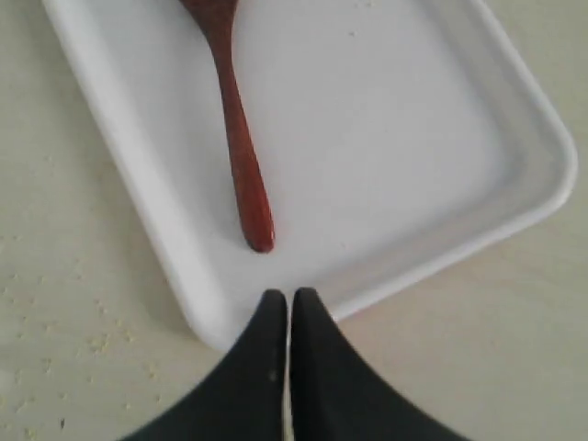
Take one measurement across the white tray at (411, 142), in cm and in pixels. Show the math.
True span: about 19.3 cm
Edge pixels: (128, 188), (497, 21)
Span in pixels = sqrt((497 - 128)^2 + (188 - 21)^2) = 405 px
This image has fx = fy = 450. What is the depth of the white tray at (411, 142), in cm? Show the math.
Distance from the camera = focal length * true span / span in pixels = 450 * 19.3 / 405 = 21.4 cm
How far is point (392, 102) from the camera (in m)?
0.23
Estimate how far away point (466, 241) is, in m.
0.21
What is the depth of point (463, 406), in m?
0.20
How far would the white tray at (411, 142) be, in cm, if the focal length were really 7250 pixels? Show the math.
Distance from the camera = focal length * true span / span in pixels = 7250 * 19.3 / 405 = 345.5 cm
